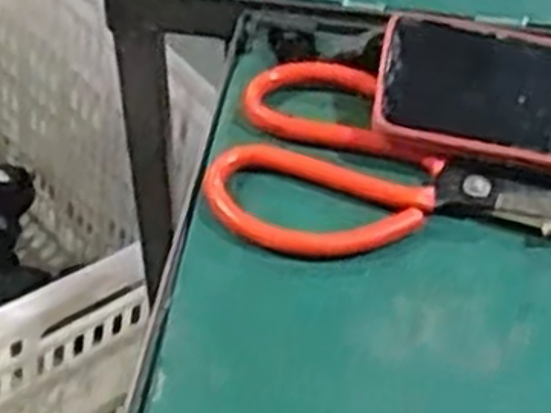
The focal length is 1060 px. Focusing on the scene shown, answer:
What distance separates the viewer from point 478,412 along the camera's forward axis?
0.40 m

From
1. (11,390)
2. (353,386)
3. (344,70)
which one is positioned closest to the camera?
(353,386)

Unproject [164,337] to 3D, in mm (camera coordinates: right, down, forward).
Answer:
(-44, 53, 423)

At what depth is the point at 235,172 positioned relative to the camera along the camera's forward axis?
1.563 feet

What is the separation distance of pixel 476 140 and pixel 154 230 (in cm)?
29.9

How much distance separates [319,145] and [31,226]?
86.9 cm

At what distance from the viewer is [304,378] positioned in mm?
415

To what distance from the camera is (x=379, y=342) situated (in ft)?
1.40

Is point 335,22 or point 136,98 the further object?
point 136,98

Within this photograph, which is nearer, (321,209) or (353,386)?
(353,386)

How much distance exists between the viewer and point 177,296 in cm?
43.5

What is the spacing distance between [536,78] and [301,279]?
14.4 cm

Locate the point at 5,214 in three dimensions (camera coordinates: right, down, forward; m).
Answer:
(-0.299, 0.010, 1.196)

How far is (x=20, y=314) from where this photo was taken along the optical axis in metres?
0.73

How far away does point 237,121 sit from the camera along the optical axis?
494 millimetres

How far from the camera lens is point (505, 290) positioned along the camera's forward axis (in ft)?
1.44

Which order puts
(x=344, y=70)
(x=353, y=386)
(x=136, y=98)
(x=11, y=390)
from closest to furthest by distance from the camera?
(x=353, y=386), (x=344, y=70), (x=136, y=98), (x=11, y=390)

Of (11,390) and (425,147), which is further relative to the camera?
(11,390)

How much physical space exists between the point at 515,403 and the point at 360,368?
6.2 centimetres

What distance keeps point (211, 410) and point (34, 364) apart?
1.469 feet

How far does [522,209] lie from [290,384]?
130 millimetres

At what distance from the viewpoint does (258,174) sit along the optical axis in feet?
1.56

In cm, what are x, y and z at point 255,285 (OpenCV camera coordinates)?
(-0.8, 3.3, 44.1)
